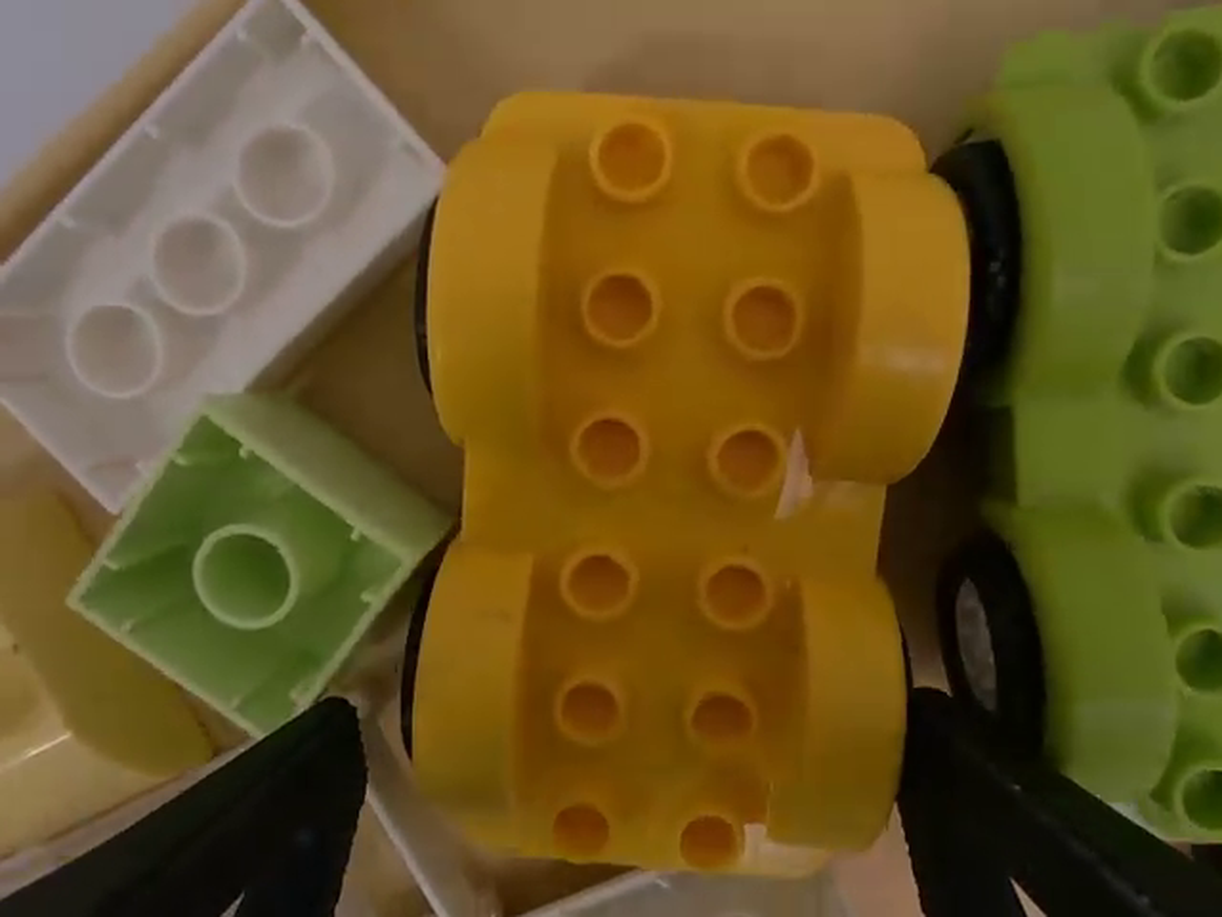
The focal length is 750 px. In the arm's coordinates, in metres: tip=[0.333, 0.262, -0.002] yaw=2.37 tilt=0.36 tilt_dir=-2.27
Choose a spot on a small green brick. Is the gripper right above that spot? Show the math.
Small green brick: pixel (317, 486)
Going straight down, the gripper lands at: (631, 736)
Offset right in the picture ~ -0.037 m
Offset up in the picture ~ 0.032 m
Picture right, in the arm's axes = (cos(yaw), sin(yaw)) = (cos(2.37), sin(2.37)) = (-0.717, 0.697)
Picture up, in the arm's axes = (-sin(yaw), cos(yaw)) = (-0.697, -0.717)
Move = offset right * picture right + offset up * picture up = -0.037 * (-0.717, 0.697) + 0.032 * (-0.697, -0.717) = (0.004, -0.049) m
New position = tip + move = (0.333, 0.262) + (0.004, -0.049) = (0.337, 0.213) m
Length of the move = sqrt(0.004**2 + (-0.049)**2) = 0.049 m
Lined up (within 0.02 m)? 0.049 >= 0.02, so no
